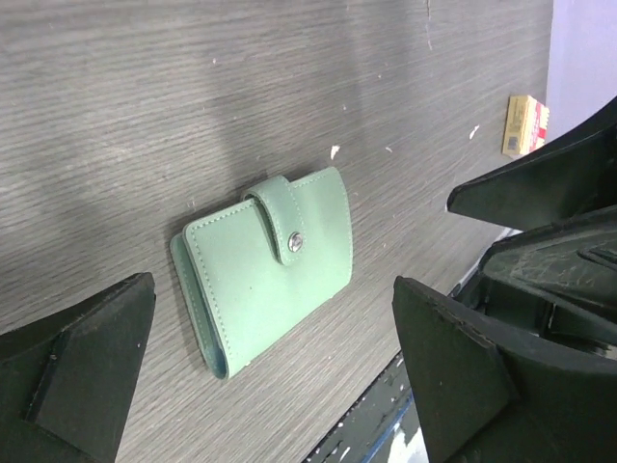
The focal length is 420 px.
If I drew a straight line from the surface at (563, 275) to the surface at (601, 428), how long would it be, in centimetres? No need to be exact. 13 cm
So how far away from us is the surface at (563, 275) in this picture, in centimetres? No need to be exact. 17 cm
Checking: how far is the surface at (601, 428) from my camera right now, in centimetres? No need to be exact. 6 cm
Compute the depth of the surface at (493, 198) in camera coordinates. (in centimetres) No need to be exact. 22 cm
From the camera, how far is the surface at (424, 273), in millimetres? 385 mm
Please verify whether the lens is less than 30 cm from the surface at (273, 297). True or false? true
